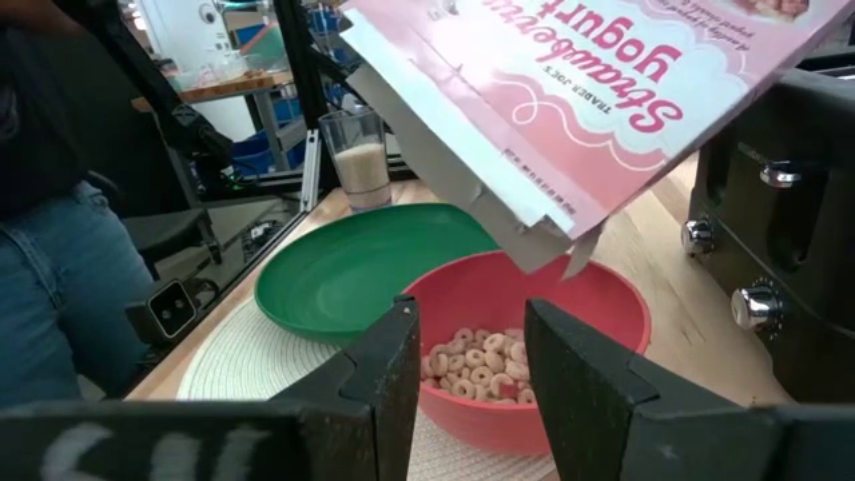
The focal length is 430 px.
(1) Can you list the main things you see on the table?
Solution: I can see a red bowl with cereal, a green plate, a glass, a woven placemat and a black appliance with silver knobs.
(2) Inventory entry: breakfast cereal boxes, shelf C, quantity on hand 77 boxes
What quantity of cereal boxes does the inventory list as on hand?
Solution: The inventory lists 77 boxes on hand.
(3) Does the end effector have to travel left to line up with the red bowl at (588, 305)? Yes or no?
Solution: No.
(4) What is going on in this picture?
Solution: An open pink and white cereal box is tilted over a red bowl holding ring-shaped cereal, with black gripper fingers in front and a green plate and a glass nearby on a wooden table.
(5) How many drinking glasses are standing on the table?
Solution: There is one glass on the table.
